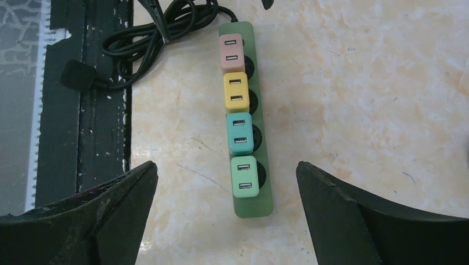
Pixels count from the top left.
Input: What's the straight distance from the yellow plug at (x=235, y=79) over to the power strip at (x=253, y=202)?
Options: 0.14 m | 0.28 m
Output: 0.14 m
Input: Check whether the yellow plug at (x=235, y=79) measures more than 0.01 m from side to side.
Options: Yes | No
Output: Yes
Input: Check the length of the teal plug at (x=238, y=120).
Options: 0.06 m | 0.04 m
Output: 0.04 m
